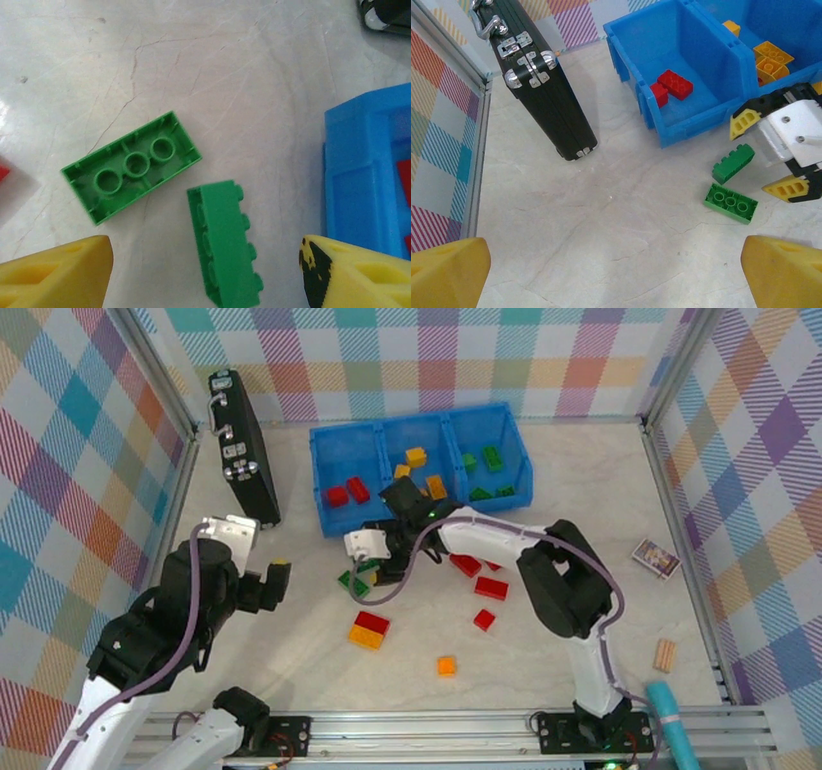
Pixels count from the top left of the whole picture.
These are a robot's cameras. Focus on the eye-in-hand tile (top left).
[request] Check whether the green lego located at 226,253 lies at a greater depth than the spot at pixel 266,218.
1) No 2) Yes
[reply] 1
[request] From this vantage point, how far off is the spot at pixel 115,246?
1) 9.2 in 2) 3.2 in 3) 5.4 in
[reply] 3
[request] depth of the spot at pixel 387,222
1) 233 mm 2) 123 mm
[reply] 2
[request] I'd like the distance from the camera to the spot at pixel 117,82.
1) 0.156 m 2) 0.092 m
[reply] 1
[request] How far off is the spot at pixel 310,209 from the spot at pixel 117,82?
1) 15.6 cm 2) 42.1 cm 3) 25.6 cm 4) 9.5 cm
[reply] 1
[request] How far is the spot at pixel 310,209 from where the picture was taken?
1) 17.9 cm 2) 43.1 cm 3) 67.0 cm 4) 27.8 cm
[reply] 1
